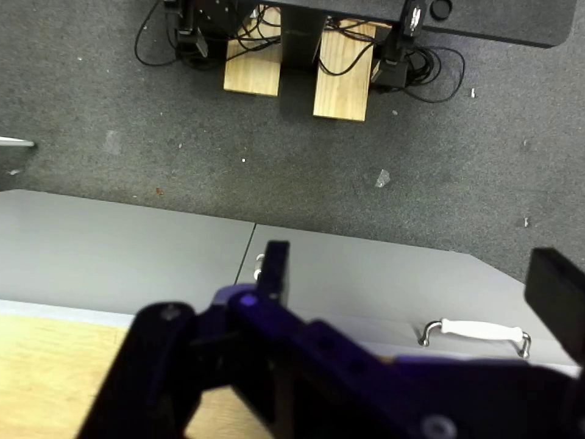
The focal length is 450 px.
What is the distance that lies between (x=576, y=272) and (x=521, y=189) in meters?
1.403

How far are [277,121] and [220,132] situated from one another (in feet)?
0.567

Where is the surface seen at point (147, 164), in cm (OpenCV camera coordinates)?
(-42.6, -16.1, 134.6)

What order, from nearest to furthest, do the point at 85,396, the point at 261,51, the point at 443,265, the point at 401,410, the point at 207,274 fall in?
the point at 401,410 < the point at 85,396 < the point at 207,274 < the point at 443,265 < the point at 261,51

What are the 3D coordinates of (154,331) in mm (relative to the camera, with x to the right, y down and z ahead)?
(-31, 26, 104)

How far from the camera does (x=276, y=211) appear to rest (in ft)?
4.489

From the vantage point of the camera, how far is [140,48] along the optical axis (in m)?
1.312

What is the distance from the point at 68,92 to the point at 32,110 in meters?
0.115

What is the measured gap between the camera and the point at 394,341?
572 millimetres

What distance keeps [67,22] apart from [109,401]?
1.482 metres

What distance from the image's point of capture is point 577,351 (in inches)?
4.89

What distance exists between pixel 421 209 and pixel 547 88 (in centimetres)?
53.5

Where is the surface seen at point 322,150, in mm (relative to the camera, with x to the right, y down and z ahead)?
(92, -208, 1351)

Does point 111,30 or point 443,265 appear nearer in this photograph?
point 443,265

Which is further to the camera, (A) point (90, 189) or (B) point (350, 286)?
(A) point (90, 189)

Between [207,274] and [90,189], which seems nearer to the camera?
[207,274]

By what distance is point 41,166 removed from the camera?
1.343m

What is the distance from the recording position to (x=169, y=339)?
100 millimetres

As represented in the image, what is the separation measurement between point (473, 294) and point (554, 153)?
860 millimetres

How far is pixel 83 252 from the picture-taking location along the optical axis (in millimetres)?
725

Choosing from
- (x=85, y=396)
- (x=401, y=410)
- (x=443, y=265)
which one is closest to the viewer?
(x=401, y=410)

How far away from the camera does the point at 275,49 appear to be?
4.110 feet

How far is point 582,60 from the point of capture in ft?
4.393
